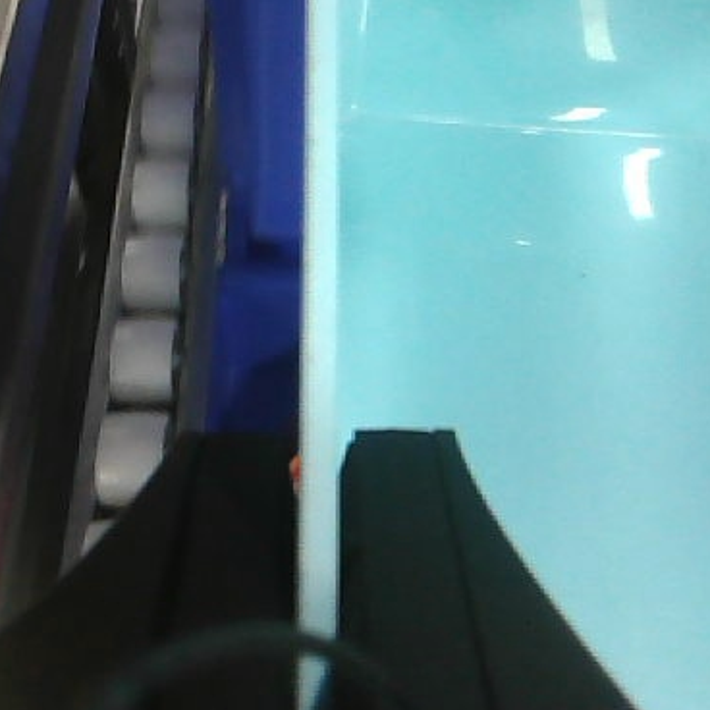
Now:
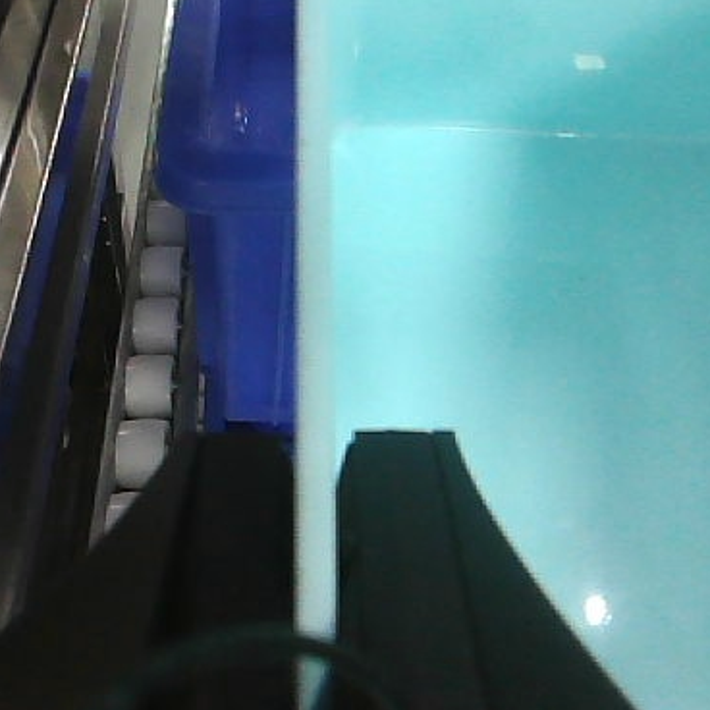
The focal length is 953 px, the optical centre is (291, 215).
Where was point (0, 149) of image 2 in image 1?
out of view
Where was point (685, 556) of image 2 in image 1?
out of view
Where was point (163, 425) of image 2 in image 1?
[177, 239]
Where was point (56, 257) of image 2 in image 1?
[48, 41]
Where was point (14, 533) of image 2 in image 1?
[3, 362]
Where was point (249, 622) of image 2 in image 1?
on the gripper
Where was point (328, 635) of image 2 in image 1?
on the gripper
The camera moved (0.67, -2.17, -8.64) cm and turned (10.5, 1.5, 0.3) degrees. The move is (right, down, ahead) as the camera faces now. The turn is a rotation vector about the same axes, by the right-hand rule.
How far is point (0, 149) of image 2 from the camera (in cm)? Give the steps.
Same point in image 1: out of view, so can't triangulate
Depth by eye ≈ 56.2 cm
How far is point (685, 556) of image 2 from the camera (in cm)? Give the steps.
Same point in image 1: out of view, so can't triangulate
Depth by eye ≈ 20.5 cm
